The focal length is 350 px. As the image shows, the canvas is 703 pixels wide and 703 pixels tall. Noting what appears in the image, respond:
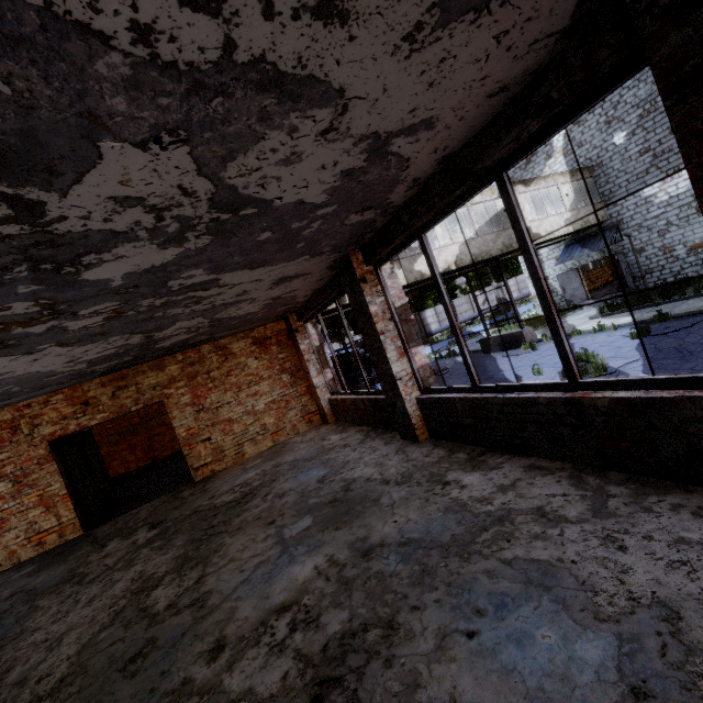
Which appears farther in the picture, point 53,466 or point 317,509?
point 53,466

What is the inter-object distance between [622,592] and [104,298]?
4.84 meters

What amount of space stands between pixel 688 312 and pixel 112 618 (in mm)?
16219

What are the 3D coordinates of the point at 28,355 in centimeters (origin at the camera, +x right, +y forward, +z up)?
(-425, 462, -5)

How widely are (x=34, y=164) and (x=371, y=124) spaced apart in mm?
1932

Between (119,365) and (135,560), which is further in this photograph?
(119,365)

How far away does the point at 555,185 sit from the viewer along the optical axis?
18.1 metres

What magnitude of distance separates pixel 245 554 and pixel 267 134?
4.21m

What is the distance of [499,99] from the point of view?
2703 mm

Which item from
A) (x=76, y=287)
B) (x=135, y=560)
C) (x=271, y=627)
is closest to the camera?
(x=271, y=627)

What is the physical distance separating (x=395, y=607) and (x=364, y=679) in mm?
503

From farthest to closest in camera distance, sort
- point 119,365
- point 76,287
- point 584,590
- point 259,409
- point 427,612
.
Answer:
point 259,409, point 119,365, point 76,287, point 427,612, point 584,590

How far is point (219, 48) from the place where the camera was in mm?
1480

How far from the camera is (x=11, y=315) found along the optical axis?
3268 millimetres

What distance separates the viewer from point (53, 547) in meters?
7.61

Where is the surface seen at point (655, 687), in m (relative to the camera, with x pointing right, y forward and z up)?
(1.31, 1.51, -1.45)

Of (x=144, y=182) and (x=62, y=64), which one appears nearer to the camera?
(x=62, y=64)

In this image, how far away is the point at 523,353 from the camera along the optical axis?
1523 centimetres

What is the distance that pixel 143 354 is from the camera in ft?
24.6

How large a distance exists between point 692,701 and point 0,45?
356 centimetres

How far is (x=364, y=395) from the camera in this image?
758 cm

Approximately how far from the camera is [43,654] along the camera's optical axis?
11.7 feet

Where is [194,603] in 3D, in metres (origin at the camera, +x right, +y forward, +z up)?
(-1.54, 3.46, -2.48)
